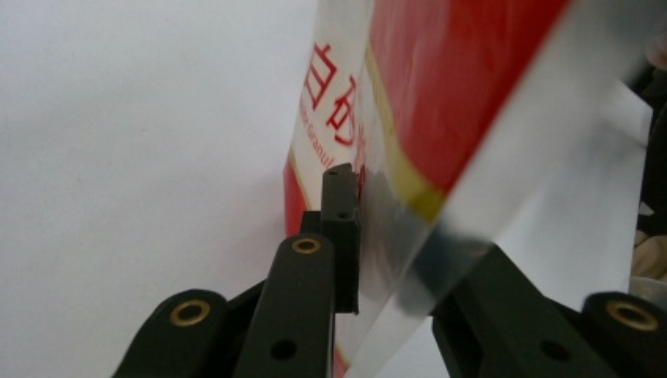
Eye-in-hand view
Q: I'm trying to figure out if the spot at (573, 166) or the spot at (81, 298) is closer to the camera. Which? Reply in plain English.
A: The spot at (81, 298) is in front.
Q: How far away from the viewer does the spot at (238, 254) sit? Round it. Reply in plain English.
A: Estimated at 0.19 m.
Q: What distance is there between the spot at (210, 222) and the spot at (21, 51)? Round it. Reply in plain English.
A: I get 0.15 m.
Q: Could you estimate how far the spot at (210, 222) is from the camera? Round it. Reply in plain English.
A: Looks like 0.19 m.
